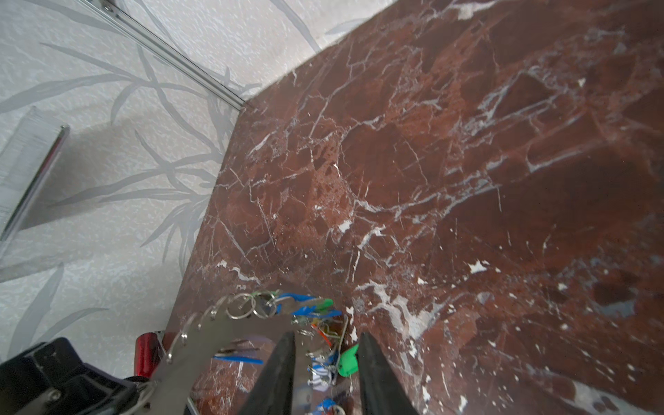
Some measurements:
Question: What distance separates the spot at <332, 203> from the camera, in m?
Answer: 0.348 m

Question: In this image, is the spot at <75, 48> over 1 m away from the camera? Reply YES or NO.
Answer: NO

Question: Which is nearer to the camera, would you say: the spot at <137, 194> or the spot at <398, 211>?
Answer: The spot at <398, 211>

